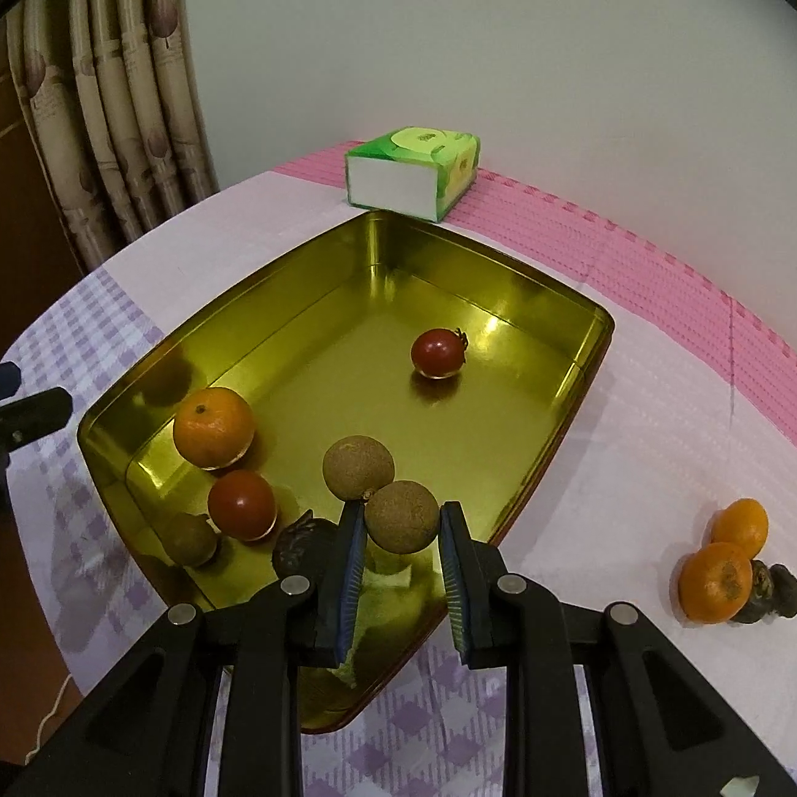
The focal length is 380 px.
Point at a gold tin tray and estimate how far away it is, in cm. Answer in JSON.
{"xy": [312, 338], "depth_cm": 22.8}
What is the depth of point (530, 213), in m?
0.34
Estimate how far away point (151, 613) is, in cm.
13.5
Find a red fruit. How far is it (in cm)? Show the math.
Position in the image: (435, 352)
Edge pixels: (411, 353), (464, 353)
Size in pixels = 464 − 411 = 53 px
Physical size ≈ 2.8 cm
Distance = focal length × physical size ÷ size in pixels = 380 × 2.8 ÷ 53 = 20.1 cm
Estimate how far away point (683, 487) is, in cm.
17.7
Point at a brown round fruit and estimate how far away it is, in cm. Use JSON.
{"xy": [241, 502], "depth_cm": 14.4}
